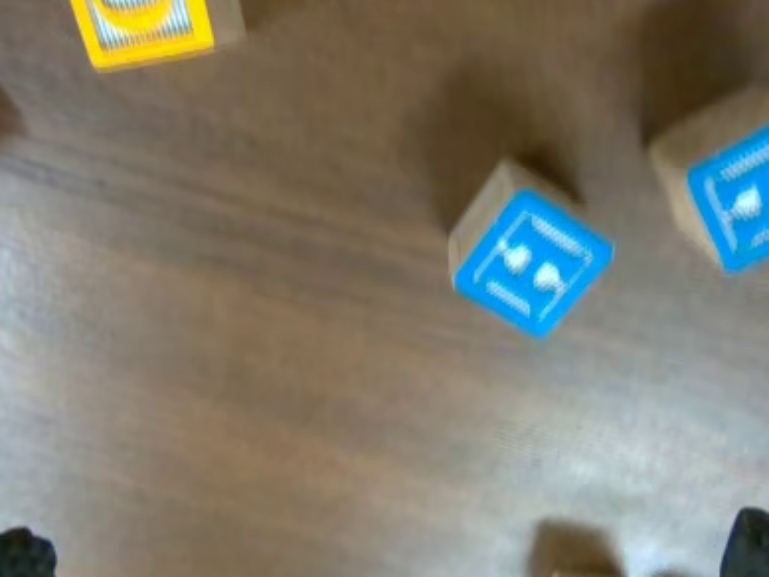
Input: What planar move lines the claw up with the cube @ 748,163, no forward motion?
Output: 8.7 cm right, then 4.4 cm up.
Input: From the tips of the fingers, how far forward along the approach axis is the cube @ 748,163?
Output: 7.7 cm.
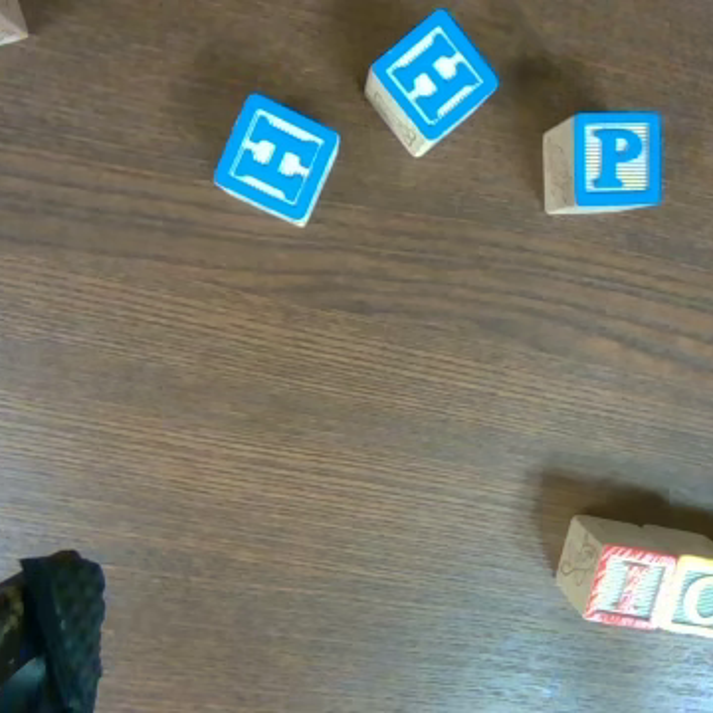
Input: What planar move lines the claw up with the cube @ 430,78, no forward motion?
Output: 0.5 cm right, then 6.2 cm up.
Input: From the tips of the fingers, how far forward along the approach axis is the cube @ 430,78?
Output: 14.9 cm.
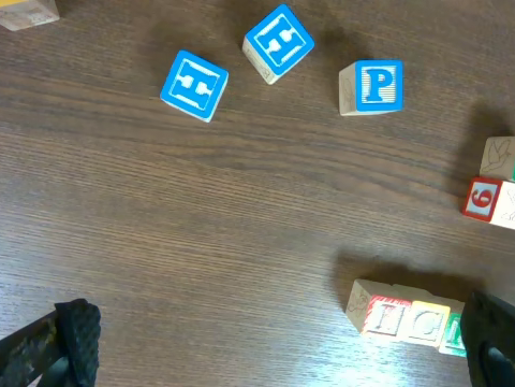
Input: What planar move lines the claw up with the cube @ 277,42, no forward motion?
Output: 0.5 cm right, then 6.2 cm up.
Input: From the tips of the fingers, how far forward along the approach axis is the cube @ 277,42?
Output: 14.8 cm.
